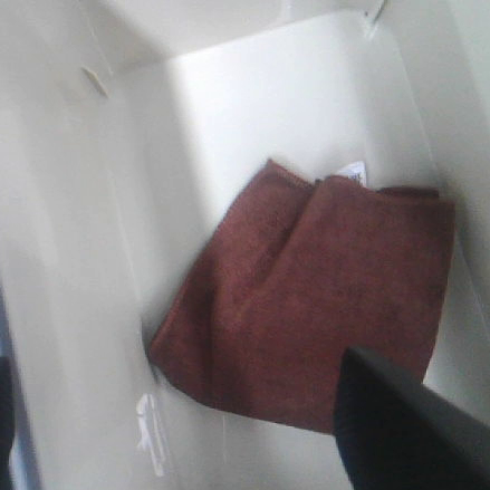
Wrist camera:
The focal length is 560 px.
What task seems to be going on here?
The gripper seems to be either picking up a cloth from a white bin or placing it there.

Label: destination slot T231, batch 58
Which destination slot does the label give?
The label gives destination slot T231.

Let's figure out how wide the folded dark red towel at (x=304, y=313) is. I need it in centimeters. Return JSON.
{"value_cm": 15.3}

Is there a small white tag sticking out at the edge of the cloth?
Yes, there is.

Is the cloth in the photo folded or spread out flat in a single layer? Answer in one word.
Folded

